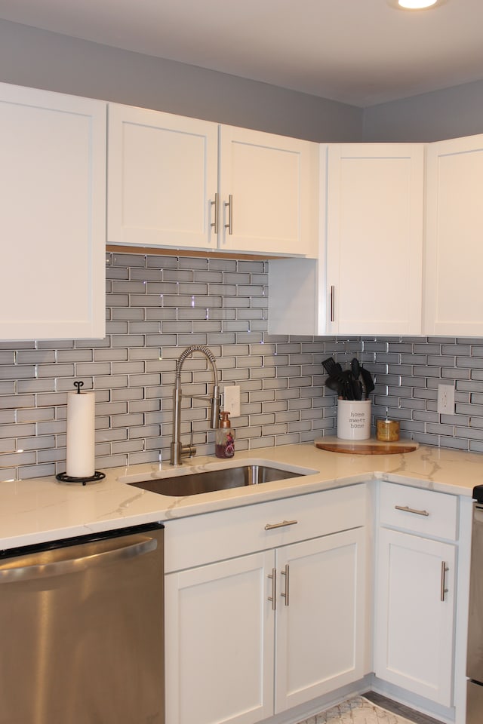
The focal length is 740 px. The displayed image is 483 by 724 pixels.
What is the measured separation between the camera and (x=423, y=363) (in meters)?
3.40

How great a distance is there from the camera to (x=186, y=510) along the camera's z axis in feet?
7.37

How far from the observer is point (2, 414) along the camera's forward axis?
99.7 inches

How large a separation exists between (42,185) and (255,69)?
4.00 feet

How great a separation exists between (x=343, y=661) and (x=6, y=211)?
78.1 inches

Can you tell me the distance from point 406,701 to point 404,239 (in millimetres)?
1806

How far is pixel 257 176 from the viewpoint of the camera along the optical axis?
2.77 meters

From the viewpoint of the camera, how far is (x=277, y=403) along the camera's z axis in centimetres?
335

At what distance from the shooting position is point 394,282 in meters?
3.03

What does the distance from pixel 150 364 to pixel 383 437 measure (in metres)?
1.15

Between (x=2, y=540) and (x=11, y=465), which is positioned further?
(x=11, y=465)

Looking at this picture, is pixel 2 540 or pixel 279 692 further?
pixel 279 692

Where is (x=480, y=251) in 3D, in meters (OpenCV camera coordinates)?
(0.91, -0.42, 2.84)

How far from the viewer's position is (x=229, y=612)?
94.6 inches

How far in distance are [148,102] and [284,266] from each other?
0.87 metres

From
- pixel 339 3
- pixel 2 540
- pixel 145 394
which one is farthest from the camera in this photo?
pixel 145 394

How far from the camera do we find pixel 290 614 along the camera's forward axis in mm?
2586

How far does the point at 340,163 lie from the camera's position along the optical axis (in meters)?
3.00

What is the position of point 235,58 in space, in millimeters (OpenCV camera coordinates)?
(-25, -1187, 2906)

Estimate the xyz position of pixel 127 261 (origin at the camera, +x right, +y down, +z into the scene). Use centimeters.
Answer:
(-43, -38, 280)

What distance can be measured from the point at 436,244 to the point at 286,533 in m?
1.30

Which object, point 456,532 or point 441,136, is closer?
point 456,532

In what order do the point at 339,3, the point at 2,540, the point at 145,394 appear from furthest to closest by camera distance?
the point at 145,394 → the point at 339,3 → the point at 2,540
